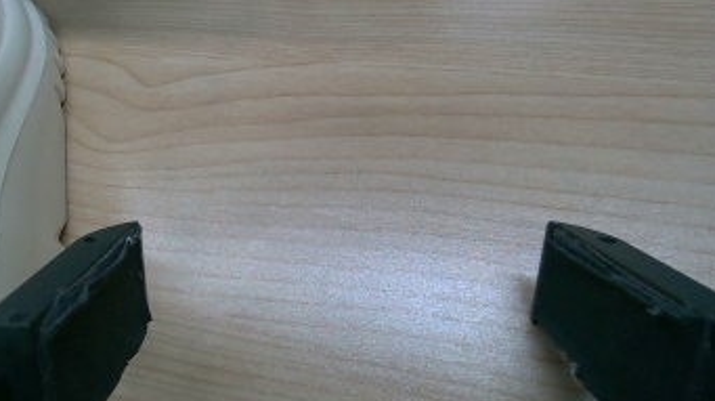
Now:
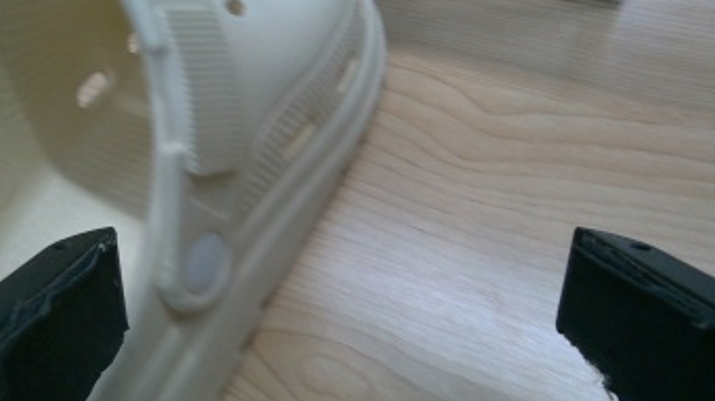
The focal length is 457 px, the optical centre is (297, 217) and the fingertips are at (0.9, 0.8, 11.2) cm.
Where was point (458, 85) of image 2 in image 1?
[124, 62]
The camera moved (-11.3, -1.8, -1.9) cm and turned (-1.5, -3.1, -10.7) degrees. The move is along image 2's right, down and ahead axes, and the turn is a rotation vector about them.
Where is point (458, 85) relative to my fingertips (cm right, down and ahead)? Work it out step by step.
Same point in image 1: (124, 62)
Lens distortion: small
Corrected for the turn = (124, 62) rotated by (1.5, 3.1, 10.7) degrees = (182, 24)
Parallax in x = 182 - 458 = -276 px
Pixels from centre = 182 - 297 = -115 px
Depth = (focal length * move right - pixels from centre * move ahead) / parallax = (457 * (-11.3) - (-115) * (-1.9)) / (-276) = (-5164.1 - 218.5) / (-276) = -5382.6 / (-276) = 19.5 cm
Right of the camera = (x - centre x) * depth / focal length = (458 - 297) * 19.5 / 457 = 6.9 cm
Down from the camera = (y - centre y) * depth / focal length = (85 - 217) * 19.5 / 457 = -5.6 cm
Offset = (right, down, depth) - fingertips = (6.9, -5.6, 19.5) - (0.9, 0.8, 11.2) = (6.0, -6.4, 8.3) cm
Between the fingers? no
